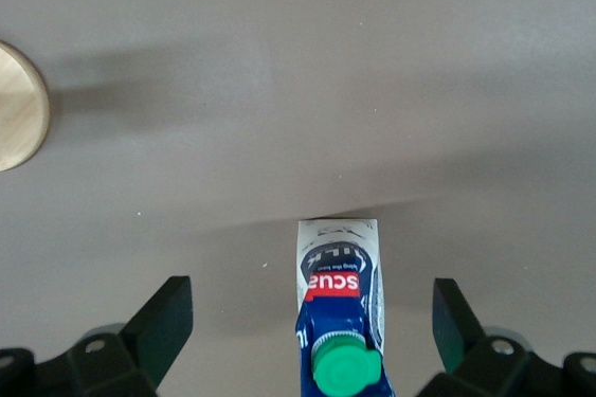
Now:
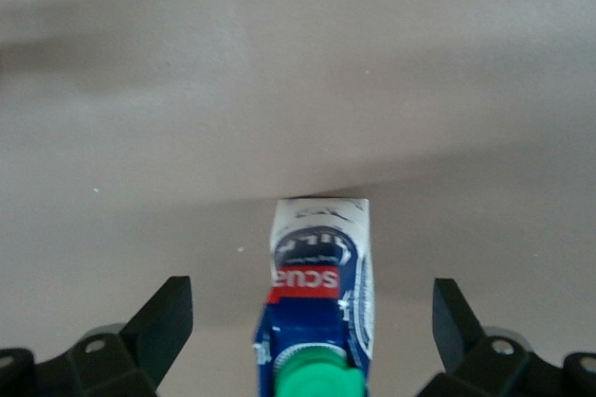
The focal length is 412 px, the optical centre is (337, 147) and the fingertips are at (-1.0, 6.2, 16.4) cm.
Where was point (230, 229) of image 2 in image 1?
[256, 247]
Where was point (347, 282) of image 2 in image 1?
[365, 286]
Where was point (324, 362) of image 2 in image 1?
[350, 345]
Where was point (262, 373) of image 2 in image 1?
[303, 355]
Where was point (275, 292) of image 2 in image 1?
[310, 292]
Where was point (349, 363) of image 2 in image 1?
[370, 347]
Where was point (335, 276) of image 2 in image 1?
[356, 280]
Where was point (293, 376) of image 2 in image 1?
[327, 356]
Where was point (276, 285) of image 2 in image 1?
[310, 287]
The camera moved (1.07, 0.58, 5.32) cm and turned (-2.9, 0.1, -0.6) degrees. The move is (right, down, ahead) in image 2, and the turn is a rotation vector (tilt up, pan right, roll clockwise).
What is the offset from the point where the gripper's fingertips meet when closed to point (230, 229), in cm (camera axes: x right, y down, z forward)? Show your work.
Match in image 1: (256, 247)
Lens distortion: small
Corrected for the turn = (256, 247) rotated by (2.9, -0.1, 0.6) degrees = (255, 224)
Shift in x = 255 − 230 = 25 px
Pixels from centre = 255 − 337 = -82 px
Depth = (focal length × move right − pixels from centre × move ahead) ÷ shift = (412 × 1.07 − (-82) × 5.32) ÷ 25 = (440.84 − (-436.24)) ÷ 25 = 877.08 ÷ 25 = 35.1 cm
Right of the camera = (x − centre x) × depth ÷ focal length = (230 − 337) × 35.1 ÷ 412 = -9.1 cm
Down from the camera = (y − centre y) × depth ÷ focal length = (229 − 147) × 35.1 ÷ 412 = 7.0 cm
From the fingertips = (right, down, depth) − fingertips = (-9.1, 7.0, 35.1) − (-1.0, 6.2, 16.4) = (-8.1, 0.8, 18.7) cm
Is that point where the fingertips would close? no
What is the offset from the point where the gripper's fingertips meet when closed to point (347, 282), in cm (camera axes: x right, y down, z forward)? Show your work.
Match in image 1: (365, 286)
Lens distortion: small
Corrected for the turn = (365, 286) rotated by (2.9, -0.1, 0.6) degrees = (363, 263)
Shift in y = 263 − 282 = -19 px
Pixels from centre = 263 − 147 = 116 px
Depth = (focal length × move down − pixels from centre × move ahead) ÷ shift = (412 × 0.58 − 116 × 5.32) ÷ (-19) = (238.96 − 617.12) ÷ (-19) = -378.16 ÷ (-19) = 19.9 cm
Right of the camera = (x − centre x) × depth ÷ focal length = (347 − 337) × 19.9 ÷ 412 = 0.5 cm
Down from the camera = (y − centre y) × depth ÷ focal length = (282 − 147) × 19.9 ÷ 412 = 6.5 cm
From the fingertips = (right, down, depth) − fingertips = (0.5, 6.5, 19.9) − (-1.0, 6.2, 16.4) = (1.5, 0.3, 3.5) cm
Is that point where the fingertips would close? no
